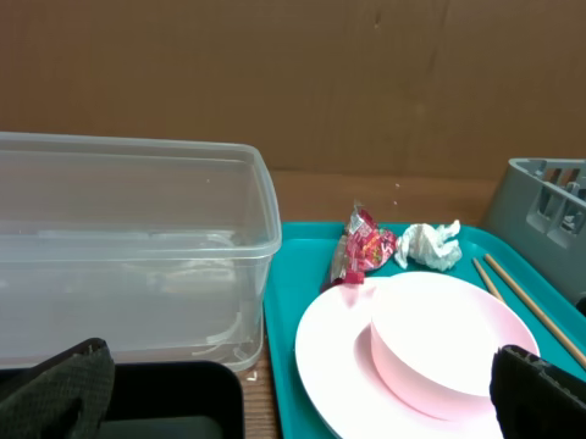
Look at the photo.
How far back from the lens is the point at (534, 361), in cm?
It's roughly 8.0 cm from the lens.

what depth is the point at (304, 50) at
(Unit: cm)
Approximately 54.7 cm.

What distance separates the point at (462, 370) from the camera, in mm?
300 mm, roughly.

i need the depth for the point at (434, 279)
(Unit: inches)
It's 13.1 in away.

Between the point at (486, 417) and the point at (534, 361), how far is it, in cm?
Around 21.8 cm.

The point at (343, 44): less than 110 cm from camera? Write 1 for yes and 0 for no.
1

